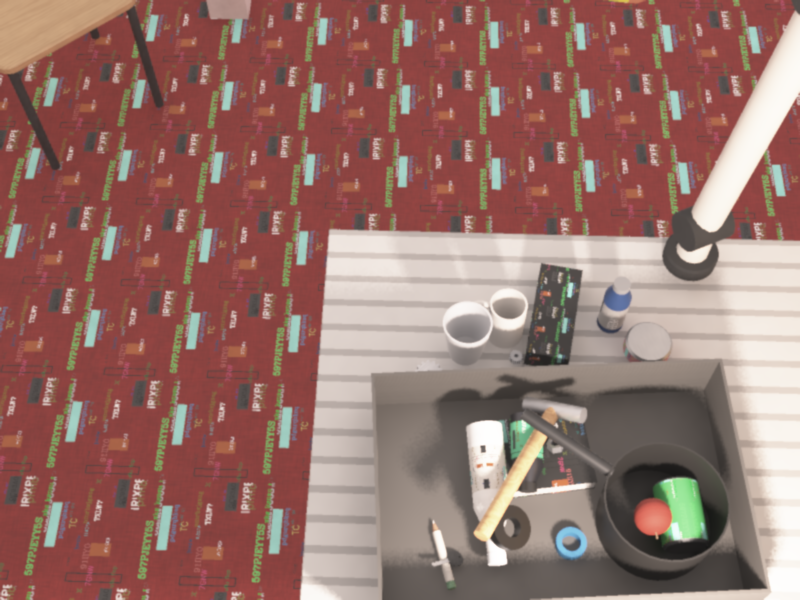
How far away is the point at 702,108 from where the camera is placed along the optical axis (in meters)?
3.44

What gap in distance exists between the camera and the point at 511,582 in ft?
5.87

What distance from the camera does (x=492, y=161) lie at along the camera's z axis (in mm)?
3338

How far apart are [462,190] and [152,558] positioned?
4.544ft

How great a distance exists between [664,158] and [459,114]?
0.65 metres

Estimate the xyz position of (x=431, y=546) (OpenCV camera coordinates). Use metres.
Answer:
(0.053, 0.412, 1.821)

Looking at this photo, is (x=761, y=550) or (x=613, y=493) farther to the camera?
(x=613, y=493)

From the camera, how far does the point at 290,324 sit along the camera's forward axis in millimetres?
3058

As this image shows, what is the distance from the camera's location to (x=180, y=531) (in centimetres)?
276.1

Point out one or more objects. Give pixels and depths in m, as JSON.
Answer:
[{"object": "box", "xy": [553, 316], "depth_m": 1.985}, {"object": "hammer", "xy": [526, 459], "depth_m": 1.777}]

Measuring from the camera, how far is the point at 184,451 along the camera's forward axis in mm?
2870

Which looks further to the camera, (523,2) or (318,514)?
(523,2)

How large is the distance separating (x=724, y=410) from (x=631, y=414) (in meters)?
0.17

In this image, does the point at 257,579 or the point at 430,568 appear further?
the point at 257,579

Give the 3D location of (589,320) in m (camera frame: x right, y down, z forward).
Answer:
(0.354, 0.038, 2.037)

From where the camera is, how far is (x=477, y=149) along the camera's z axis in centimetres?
336.1

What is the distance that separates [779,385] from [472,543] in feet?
2.08

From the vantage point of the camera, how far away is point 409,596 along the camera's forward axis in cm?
177.9
